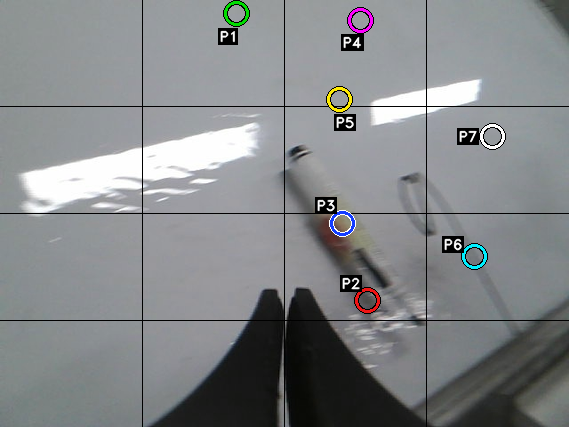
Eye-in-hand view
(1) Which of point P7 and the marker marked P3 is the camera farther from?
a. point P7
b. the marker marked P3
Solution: a. point P7
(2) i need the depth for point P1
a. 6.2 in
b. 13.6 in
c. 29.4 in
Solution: b. 13.6 in
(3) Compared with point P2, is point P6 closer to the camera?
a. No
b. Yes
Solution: a. No
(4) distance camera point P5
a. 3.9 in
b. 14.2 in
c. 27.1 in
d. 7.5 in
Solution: b. 14.2 in
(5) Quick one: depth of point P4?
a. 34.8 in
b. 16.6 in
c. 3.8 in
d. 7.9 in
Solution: b. 16.6 in
